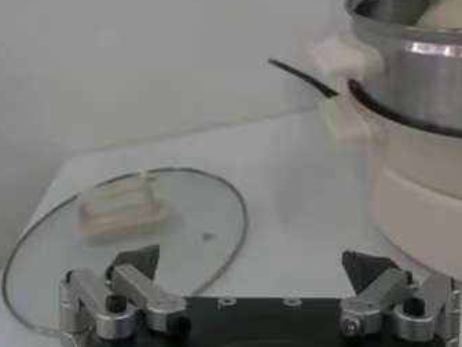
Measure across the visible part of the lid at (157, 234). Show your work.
True size: about 27.6 cm
Edge pixels: (4, 280), (245, 209)
Apparent size = sqrt((245 - 4)^2 + (280 - 209)^2) = 251 px
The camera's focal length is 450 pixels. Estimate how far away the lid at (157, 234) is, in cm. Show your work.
Depth = focal length * true size / apparent size = 450 * 27.6 / 251 = 49.5 cm
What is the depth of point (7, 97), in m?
0.692
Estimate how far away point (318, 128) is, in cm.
66.6
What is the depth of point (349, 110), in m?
0.393
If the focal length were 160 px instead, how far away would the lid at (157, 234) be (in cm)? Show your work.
Depth = focal length * true size / apparent size = 160 * 27.6 / 251 = 17.6 cm
